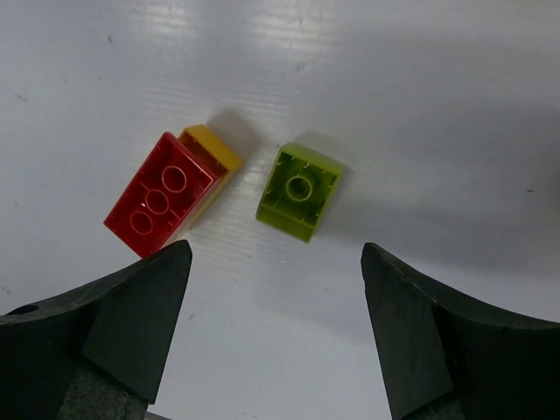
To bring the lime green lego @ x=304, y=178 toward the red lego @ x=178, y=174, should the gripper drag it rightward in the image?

no

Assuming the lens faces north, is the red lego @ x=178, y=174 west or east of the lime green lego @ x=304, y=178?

west

